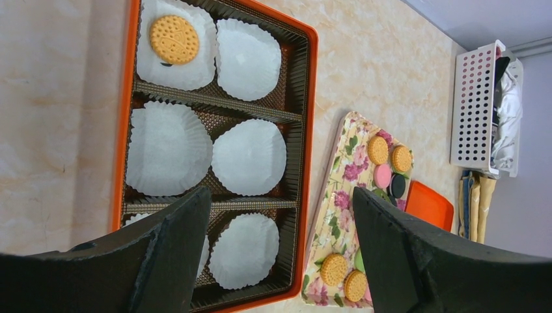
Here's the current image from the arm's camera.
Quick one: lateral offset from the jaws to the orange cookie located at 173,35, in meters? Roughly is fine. Estimate: 0.11 m to the left.
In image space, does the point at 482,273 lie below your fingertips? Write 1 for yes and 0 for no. 1.
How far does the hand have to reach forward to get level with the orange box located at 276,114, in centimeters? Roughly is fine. 17 cm or so.
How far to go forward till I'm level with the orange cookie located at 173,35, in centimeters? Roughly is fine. Approx. 19 cm.
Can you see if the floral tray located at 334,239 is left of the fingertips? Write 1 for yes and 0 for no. 0
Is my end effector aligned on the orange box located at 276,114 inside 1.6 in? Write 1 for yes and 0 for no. 0
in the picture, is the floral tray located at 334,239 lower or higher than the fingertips The floral tray located at 334,239 is lower in the picture.
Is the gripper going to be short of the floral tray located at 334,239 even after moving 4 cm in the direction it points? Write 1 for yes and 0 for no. 1
